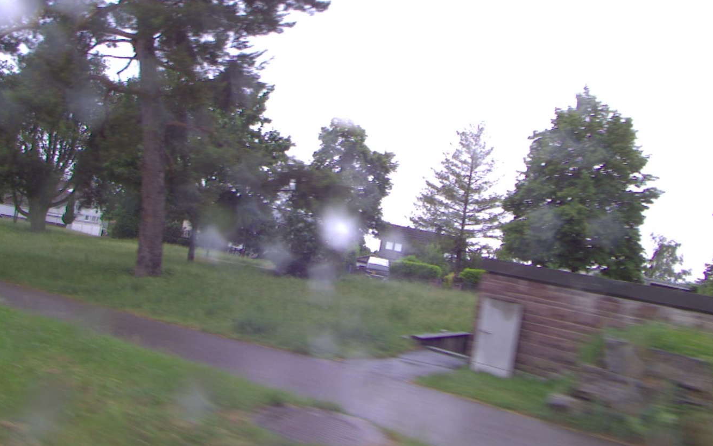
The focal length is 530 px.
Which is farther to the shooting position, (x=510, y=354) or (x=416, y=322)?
(x=416, y=322)

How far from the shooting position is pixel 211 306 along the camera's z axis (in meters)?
10.3

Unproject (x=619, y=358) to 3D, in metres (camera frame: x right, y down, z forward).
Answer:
(2.84, 1.41, 5.74)

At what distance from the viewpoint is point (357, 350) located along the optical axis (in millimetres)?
8319

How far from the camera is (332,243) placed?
25.8 meters

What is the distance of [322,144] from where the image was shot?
105ft

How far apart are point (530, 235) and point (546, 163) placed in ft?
12.1

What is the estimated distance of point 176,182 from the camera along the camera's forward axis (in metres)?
16.6

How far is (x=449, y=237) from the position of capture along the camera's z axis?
46.3m

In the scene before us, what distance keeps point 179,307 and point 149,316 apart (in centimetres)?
68

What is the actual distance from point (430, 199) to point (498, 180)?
6933mm

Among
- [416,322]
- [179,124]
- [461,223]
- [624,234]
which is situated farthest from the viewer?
[461,223]

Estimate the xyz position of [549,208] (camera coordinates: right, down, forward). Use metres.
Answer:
(8.72, -0.60, 24.37)

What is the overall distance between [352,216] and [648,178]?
1442 centimetres

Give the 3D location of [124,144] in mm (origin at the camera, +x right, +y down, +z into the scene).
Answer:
(-5236, -1684, 11942)

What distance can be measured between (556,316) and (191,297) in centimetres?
751

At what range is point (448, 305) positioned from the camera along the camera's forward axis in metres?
17.9

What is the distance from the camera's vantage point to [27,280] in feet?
37.4

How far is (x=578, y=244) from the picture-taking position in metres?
23.4

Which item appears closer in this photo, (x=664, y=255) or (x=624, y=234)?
(x=624, y=234)

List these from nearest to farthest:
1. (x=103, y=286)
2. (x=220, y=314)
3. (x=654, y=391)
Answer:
(x=654, y=391), (x=220, y=314), (x=103, y=286)

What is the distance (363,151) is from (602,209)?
13.1 m

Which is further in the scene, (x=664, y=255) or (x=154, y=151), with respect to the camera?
(x=664, y=255)
